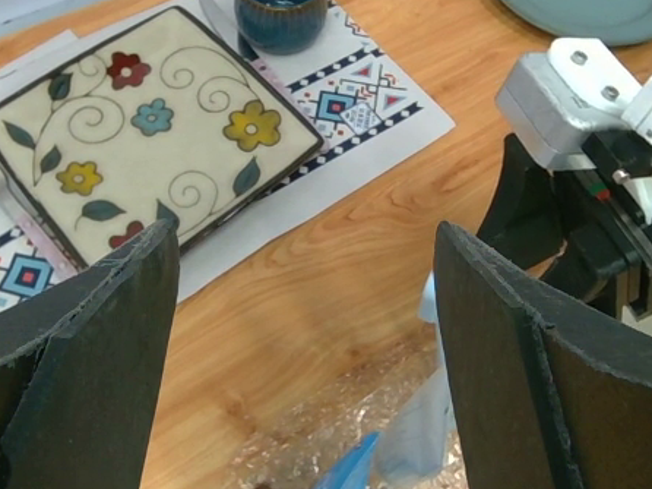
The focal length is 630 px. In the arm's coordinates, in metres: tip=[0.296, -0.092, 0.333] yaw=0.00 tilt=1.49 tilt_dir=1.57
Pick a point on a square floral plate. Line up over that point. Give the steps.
Square floral plate: at (151, 132)
Spot straight below the gripper: (305, 463)
Error right in the image ≈ -0.134 m
Error up in the image ≈ 0.250 m
Image right, in the arm's axes = (cos(yaw), sin(yaw)) = (cos(0.00), sin(0.00)) = (1.000, 0.000)
Image up, in the arm's axes = (-sin(yaw), cos(yaw)) = (0.000, 1.000)
Move = error right * image right + error up * image up = -0.134 * (1.000, 0.000) + 0.250 * (0.000, 1.000) = (-0.134, 0.250) m
Goal = tip + move = (0.296, -0.092) + (-0.134, 0.250) = (0.162, 0.158) m
Length of the move = sqrt((-0.134)^2 + 0.250^2) = 0.284 m
Already lined up (within 0.02 m)? 0.284 >= 0.02, so no
